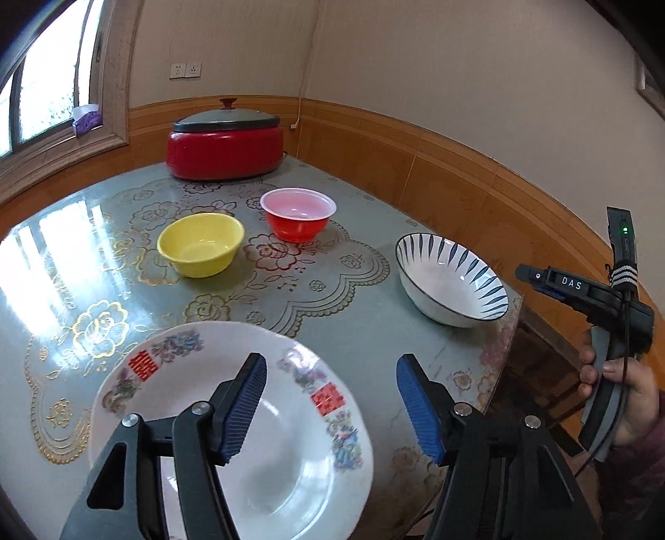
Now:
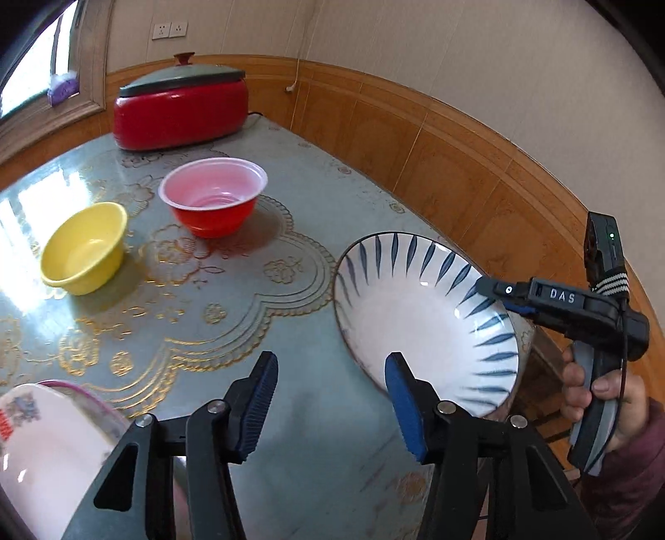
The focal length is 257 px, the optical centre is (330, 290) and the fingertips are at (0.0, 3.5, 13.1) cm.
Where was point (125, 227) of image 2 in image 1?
[243, 229]
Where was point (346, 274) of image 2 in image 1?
[400, 257]
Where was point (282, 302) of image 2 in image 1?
[358, 278]
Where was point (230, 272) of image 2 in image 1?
[318, 262]
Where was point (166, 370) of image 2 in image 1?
[294, 318]
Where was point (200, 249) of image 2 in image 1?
[291, 249]
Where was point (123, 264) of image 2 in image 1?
[234, 258]
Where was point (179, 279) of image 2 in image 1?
[284, 267]
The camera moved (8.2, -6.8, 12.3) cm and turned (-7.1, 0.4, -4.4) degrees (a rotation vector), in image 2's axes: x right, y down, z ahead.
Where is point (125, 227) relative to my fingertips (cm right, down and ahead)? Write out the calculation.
In image 1: (243, 229)
Lens distortion: too large to triangulate
Depth ≈ 17.5 cm
Right of the camera ≈ -19.1 cm
Down from the camera ≈ -5.9 cm
From the fingertips = (right, down, depth) − fingertips = (-19.1, -5.9, 17.5) − (0.0, 3.5, 13.1) = (-19.1, -9.4, 4.4) cm
Between the fingers? no
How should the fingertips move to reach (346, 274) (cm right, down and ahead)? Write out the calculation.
In image 1: (400, 257)
Lens distortion: too large to triangulate
Depth ≈ 19.8 cm
Right of the camera = (x − centre x) × depth / focal length = (346 − 330) × 19.8 / 257 = 1.2 cm
Down from the camera = (y − centre y) × depth / focal length = (274 − 290) × 19.8 / 257 = -1.2 cm
From the fingertips = (right, down, depth) − fingertips = (1.2, -1.2, 19.8) − (0.0, 3.5, 13.1) = (1.2, -4.7, 6.7) cm
Between the fingers? no
